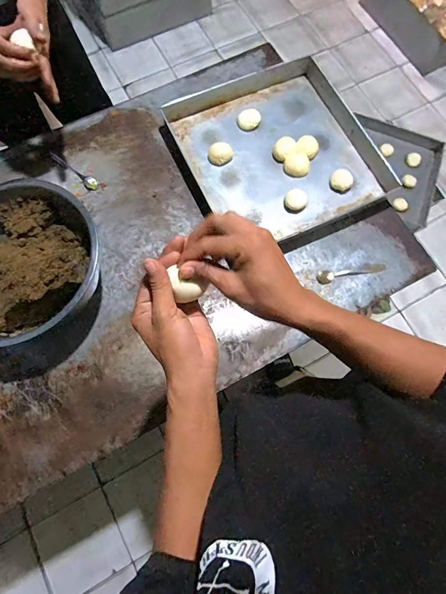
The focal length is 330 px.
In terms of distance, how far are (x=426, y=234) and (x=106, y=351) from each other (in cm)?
168.2

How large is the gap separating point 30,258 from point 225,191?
0.472 meters

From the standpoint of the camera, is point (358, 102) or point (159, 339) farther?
point (358, 102)

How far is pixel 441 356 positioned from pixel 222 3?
94.71 inches

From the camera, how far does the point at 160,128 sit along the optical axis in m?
0.882

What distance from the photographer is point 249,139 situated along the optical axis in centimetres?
87.4

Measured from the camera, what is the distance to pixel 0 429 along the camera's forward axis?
676 millimetres

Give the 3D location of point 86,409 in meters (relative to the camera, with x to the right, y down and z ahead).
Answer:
(-0.287, 0.236, 0.691)

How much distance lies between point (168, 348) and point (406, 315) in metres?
1.483

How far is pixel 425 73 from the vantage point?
1.931m

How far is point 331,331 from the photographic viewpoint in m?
0.340

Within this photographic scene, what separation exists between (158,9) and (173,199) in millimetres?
1708

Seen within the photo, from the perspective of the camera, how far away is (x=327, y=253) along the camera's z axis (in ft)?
2.614

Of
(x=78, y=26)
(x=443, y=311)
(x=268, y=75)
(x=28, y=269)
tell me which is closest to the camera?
(x=28, y=269)

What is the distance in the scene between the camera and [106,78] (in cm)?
182.6

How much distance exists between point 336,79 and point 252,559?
236.9 centimetres

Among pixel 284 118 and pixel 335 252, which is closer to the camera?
pixel 335 252

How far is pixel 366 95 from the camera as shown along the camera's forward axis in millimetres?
1845

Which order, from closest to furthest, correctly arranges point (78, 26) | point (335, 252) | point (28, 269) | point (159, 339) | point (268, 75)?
1. point (159, 339)
2. point (28, 269)
3. point (335, 252)
4. point (268, 75)
5. point (78, 26)

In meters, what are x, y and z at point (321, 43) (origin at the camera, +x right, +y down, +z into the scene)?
(0.571, -1.478, 1.906)

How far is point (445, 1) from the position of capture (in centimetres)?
181.7

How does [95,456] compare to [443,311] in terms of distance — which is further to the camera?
[443,311]

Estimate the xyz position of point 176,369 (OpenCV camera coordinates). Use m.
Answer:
(-0.047, 0.073, 0.332)
